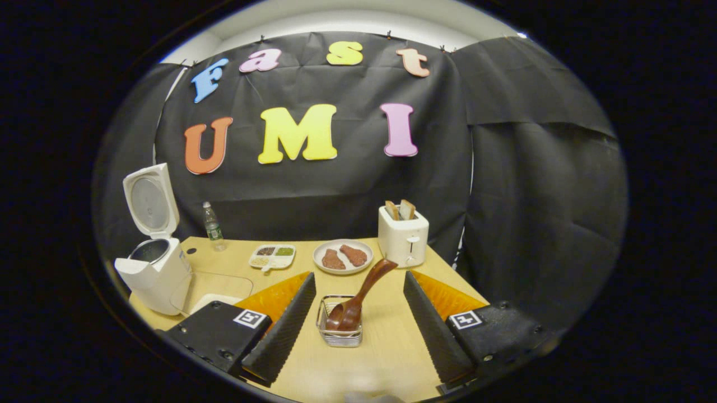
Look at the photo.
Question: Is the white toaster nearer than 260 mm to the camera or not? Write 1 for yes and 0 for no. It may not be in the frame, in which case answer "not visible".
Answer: 0

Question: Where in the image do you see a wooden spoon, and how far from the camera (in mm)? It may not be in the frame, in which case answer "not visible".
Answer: <358, 296>, 262 mm

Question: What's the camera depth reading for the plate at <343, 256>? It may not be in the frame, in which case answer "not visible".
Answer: 569 mm

